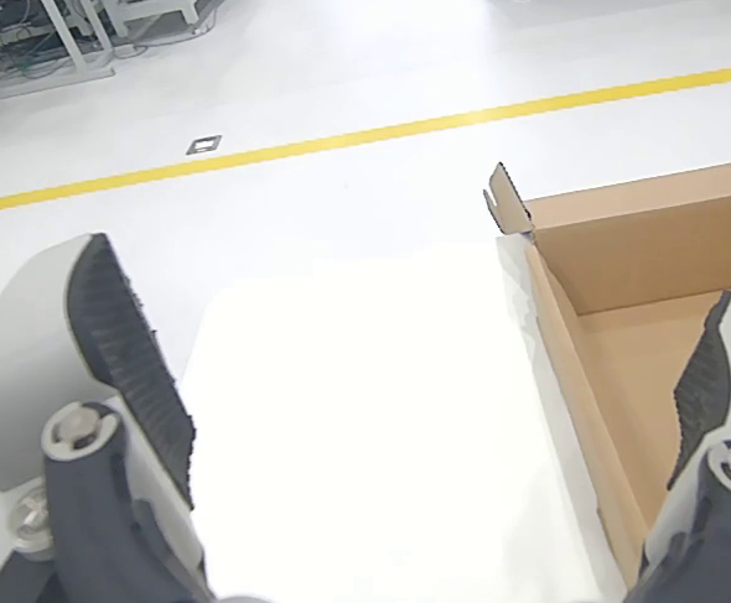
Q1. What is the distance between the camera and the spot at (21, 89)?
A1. about 10.9 ft

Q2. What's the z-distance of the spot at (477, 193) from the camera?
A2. about 5.7 ft

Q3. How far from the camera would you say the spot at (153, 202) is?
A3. about 6.9 ft

